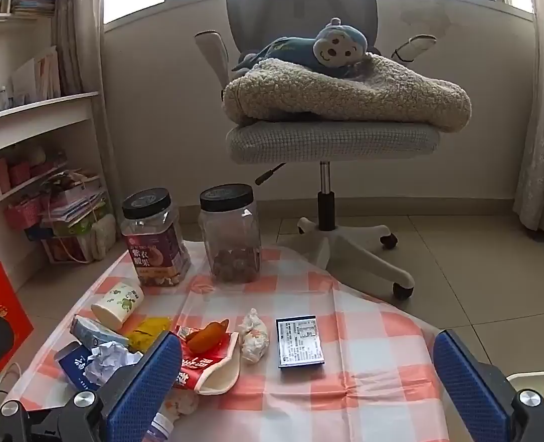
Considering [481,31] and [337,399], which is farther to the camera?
[481,31]

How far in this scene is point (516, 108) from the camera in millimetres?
1066

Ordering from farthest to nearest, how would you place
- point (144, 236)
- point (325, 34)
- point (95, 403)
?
point (325, 34) → point (144, 236) → point (95, 403)

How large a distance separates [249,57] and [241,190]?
488 mm

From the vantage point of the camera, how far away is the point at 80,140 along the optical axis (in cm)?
129.6

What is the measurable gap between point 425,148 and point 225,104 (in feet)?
1.405

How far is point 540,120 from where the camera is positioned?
880 mm

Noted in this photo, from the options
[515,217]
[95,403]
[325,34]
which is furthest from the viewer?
[515,217]

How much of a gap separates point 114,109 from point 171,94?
0.317 m

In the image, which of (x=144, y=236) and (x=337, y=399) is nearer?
(x=337, y=399)

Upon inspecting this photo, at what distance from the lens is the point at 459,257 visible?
98.7cm

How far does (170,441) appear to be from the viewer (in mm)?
269

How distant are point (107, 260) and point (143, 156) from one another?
52.1 centimetres

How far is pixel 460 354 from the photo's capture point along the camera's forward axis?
8.0cm

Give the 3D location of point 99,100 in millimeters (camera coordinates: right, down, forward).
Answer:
(-820, -573, 1212)

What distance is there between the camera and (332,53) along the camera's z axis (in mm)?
581

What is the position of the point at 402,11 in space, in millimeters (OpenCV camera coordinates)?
(518, -923, 1021)

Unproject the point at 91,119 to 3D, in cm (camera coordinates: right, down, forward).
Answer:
(-87.5, -49.9, 124.7)

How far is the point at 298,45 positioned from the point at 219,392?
2.288ft

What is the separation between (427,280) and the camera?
895 mm

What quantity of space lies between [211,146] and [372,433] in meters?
1.298

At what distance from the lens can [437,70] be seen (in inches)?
43.18

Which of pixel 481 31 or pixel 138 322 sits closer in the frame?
pixel 138 322
